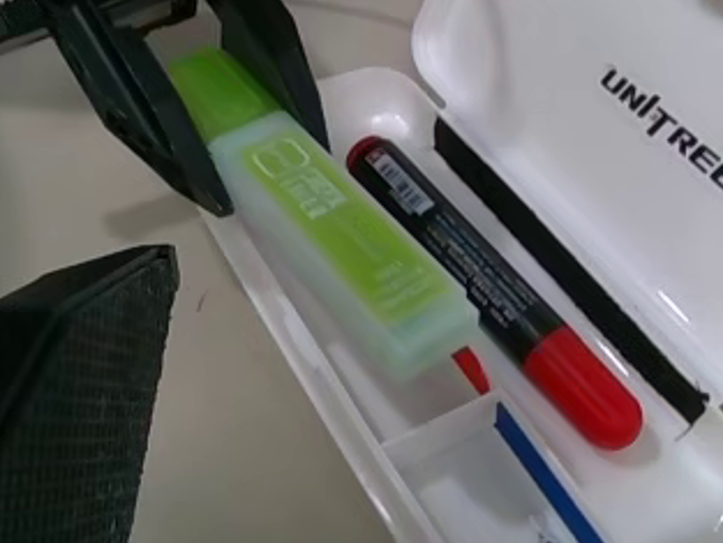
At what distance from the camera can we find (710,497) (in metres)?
0.225

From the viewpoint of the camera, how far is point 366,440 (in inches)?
8.51

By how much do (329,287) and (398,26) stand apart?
18.1 centimetres

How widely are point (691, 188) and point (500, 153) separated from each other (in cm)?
6.8

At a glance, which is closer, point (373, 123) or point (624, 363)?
point (624, 363)

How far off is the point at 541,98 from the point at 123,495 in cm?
21.3

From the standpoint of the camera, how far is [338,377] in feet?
0.779

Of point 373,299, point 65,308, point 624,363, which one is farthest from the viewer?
point 624,363

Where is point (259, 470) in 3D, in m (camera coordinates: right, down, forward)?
(-0.024, 0.048, 0.226)

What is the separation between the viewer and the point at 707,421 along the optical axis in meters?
0.229

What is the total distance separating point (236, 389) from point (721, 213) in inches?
5.27

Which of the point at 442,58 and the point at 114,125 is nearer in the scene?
the point at 114,125

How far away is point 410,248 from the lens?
8.50 inches

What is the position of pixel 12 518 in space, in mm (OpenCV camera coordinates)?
(-24, 17, 66)

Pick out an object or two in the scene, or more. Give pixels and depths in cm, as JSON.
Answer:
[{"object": "highlighter", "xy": [324, 225], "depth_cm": 22.0}, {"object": "red marker", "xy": [483, 280], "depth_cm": 24.9}]

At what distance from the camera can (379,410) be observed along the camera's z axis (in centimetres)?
23.1

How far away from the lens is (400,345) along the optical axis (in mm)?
201

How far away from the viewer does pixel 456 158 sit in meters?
0.295
